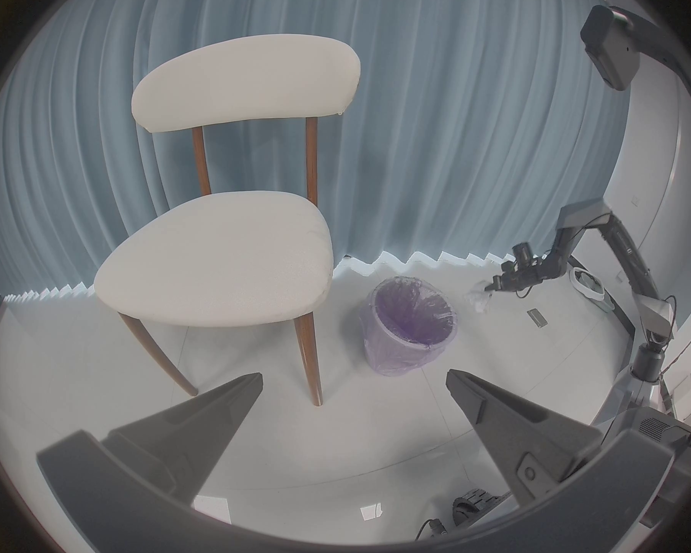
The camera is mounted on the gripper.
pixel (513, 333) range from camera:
708 mm
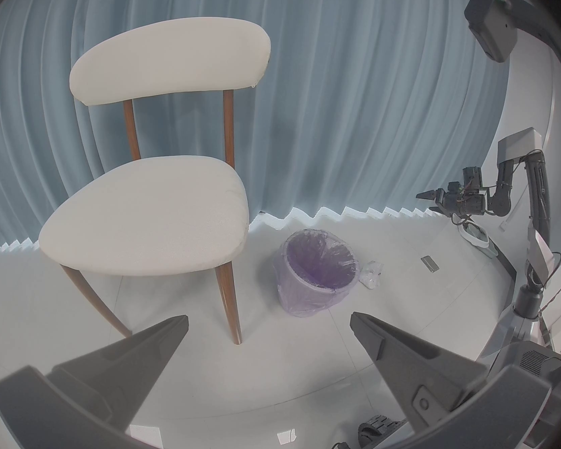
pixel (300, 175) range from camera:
818 mm
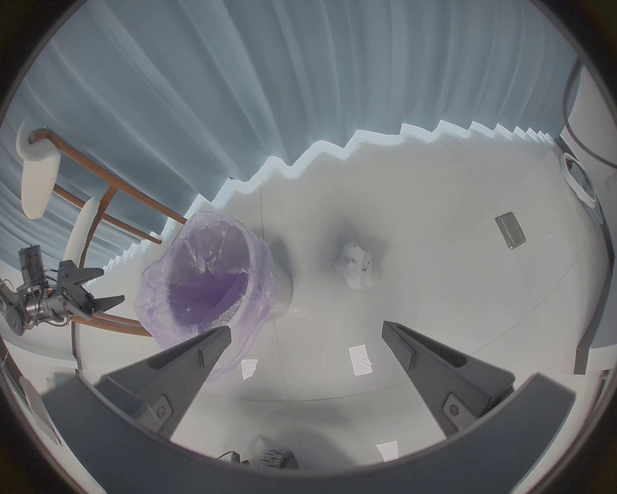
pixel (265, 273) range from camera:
252 mm
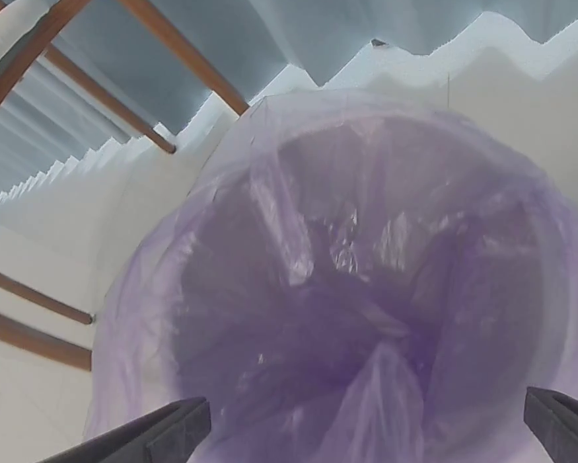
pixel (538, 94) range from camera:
390 mm
